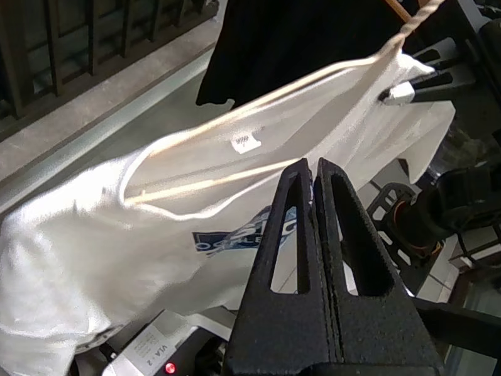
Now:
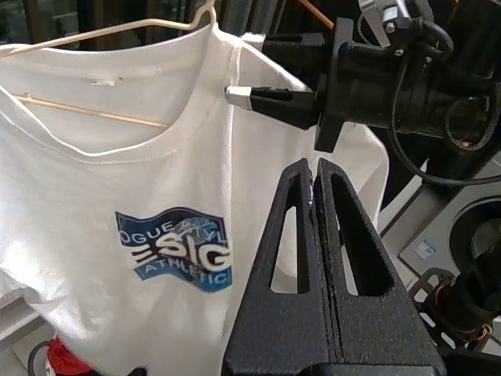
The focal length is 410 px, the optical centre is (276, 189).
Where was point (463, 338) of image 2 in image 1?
[418, 254]
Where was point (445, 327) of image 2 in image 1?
[401, 244]
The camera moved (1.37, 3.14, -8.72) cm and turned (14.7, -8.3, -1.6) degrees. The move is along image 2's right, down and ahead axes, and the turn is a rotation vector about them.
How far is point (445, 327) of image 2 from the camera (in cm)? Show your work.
Same point in image 1: (401, 244)
Lens distortion: small
Corrected for the turn = (401, 244) rotated by (-14.7, 8.3, 1.6) degrees = (479, 370)
Shift in y = 370 - 327 = 43 px
Pixels from centre = 370 - 189 = 181 px
Depth = (focal length * move down - pixels from centre * move ahead) / shift = (410 * 3.14 - 181 * (-8.72)) / 43 = (1287.4 - (-1578.32)) / 43 = 2865.72 / 43 = 66.6 cm
